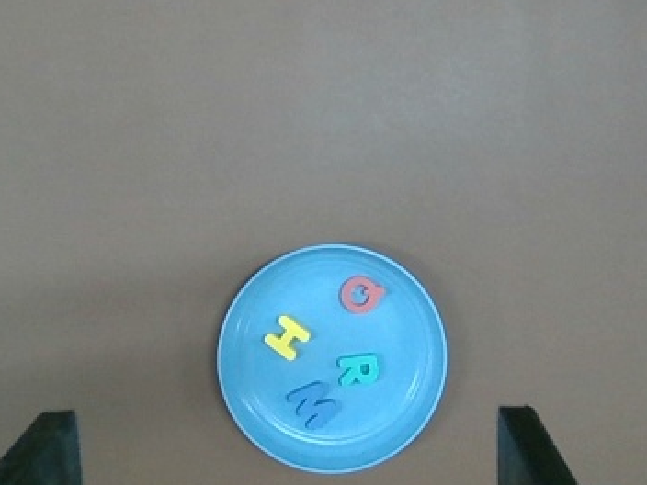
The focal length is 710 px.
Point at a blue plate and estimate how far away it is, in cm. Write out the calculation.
Position in the image: (329, 340)
Edge pixels: (251, 440), (413, 278)
Span in pixels = sqrt((413 - 251)^2 + (440 - 278)^2) = 229 px
Physical span: about 19.8 cm
Distance from the camera = focal length * physical span / span in pixels = 710 * 19.8 / 229 = 61.4 cm
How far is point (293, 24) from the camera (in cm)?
63.4
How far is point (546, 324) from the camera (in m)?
0.638
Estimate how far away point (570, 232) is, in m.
0.640
